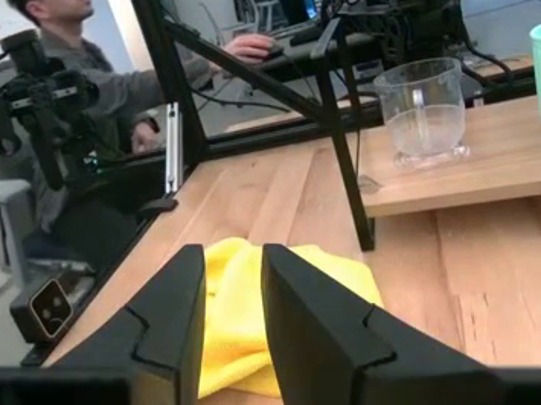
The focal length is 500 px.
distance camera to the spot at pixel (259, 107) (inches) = 32.5
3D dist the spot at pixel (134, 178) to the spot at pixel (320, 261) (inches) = 20.1
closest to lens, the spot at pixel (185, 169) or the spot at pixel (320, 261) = spot at pixel (320, 261)
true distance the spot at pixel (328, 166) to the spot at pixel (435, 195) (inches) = 8.2
